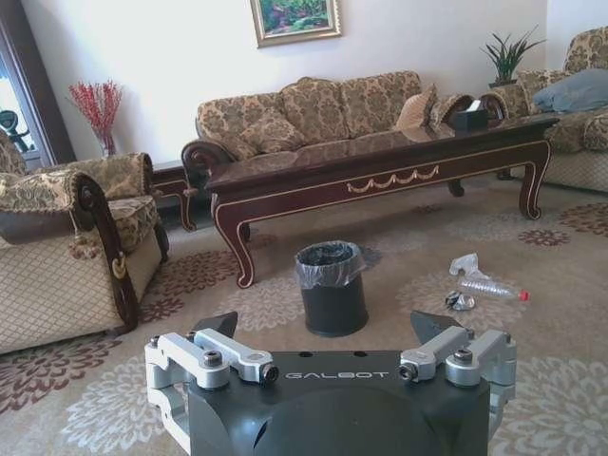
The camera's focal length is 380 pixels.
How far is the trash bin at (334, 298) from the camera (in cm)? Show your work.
True size ≈ 33.0 cm
Edges: (327, 243), (340, 336)
Apparent size = √((340 - 327)² + (336 - 243)²) = 94 px
Depth = focal length × true size / apparent size = 380 × 33.0 / 94 = 133.4 cm
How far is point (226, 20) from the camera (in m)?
3.248
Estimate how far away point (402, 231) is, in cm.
212.3
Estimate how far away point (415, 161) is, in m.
1.726
